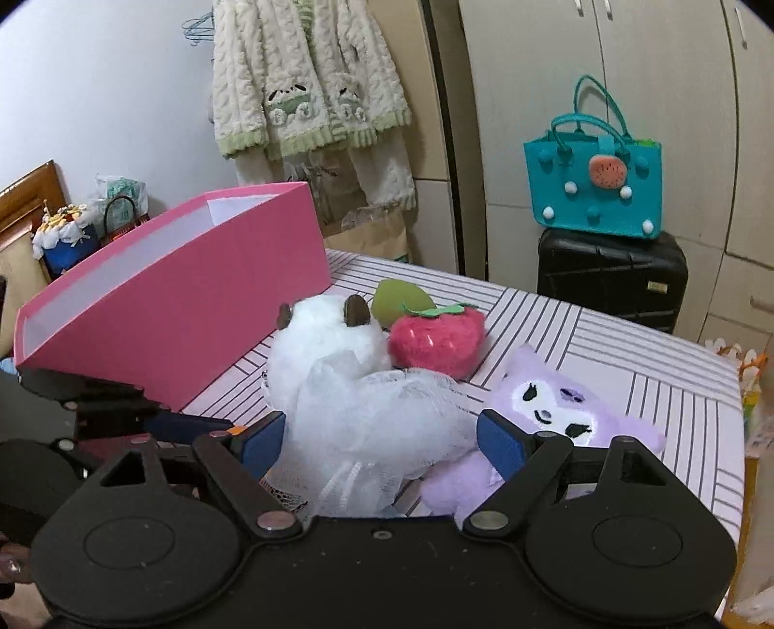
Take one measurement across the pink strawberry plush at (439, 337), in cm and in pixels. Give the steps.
Actual size: about 5.8 cm
Endpoints: (391, 327), (481, 346)
Size in pixels = sqrt((481 - 391)^2 + (346 - 327)^2) = 92 px
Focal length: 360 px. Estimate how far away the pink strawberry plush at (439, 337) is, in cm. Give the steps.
Distance = focal length * actual size / size in pixels = 360 * 5.8 / 92 = 22.7 cm
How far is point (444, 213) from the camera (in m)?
1.150
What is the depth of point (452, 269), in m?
1.261
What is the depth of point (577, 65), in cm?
54.9
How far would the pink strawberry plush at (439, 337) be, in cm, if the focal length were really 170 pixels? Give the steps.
Distance = focal length * actual size / size in pixels = 170 * 5.8 / 92 = 10.7 cm
